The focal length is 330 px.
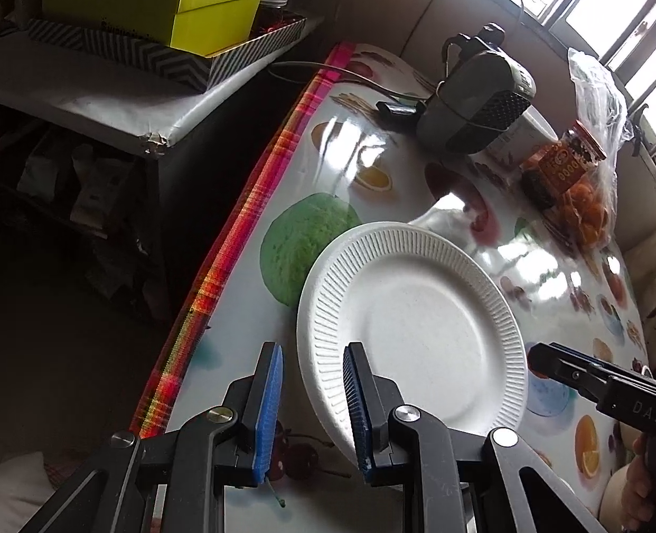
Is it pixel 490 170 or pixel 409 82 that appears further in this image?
pixel 409 82

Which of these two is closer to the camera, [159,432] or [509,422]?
[159,432]

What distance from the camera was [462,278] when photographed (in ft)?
0.753

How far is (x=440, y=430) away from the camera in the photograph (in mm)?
70

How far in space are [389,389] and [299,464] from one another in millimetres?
81

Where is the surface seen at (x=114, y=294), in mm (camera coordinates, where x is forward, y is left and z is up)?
(648, 504, -66)

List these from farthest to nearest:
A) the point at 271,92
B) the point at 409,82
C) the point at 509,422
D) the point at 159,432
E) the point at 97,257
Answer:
the point at 97,257, the point at 271,92, the point at 409,82, the point at 509,422, the point at 159,432

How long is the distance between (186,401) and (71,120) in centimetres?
24.2

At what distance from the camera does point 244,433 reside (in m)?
0.072

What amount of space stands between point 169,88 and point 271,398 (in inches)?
10.74

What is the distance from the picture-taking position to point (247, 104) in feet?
1.259

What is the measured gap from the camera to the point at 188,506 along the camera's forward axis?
46 mm

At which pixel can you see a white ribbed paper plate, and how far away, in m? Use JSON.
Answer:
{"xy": [418, 333], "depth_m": 0.193}

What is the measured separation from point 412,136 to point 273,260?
22.8 cm

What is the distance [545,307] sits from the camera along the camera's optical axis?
0.913 ft

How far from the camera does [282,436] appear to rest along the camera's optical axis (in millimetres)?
140

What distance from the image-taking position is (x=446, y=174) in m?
0.309

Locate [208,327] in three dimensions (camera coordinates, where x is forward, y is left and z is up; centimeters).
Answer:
(15.2, 5.9, -3.0)
